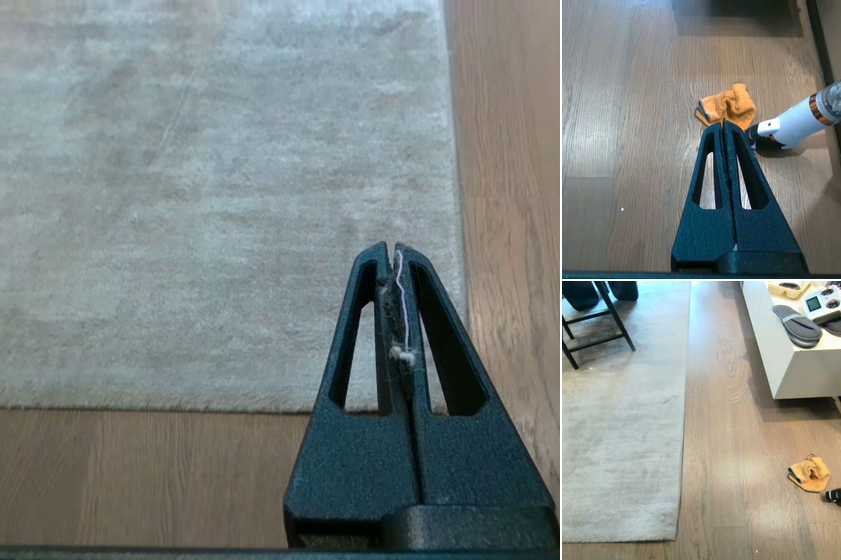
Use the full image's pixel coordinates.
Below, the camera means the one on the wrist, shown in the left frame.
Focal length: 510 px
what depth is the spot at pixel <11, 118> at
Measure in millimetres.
894

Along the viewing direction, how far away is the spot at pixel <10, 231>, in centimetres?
81.3

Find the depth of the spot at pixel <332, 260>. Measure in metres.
0.743

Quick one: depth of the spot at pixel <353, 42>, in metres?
0.901

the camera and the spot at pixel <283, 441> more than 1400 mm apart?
No

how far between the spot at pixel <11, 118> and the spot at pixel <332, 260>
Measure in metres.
0.581

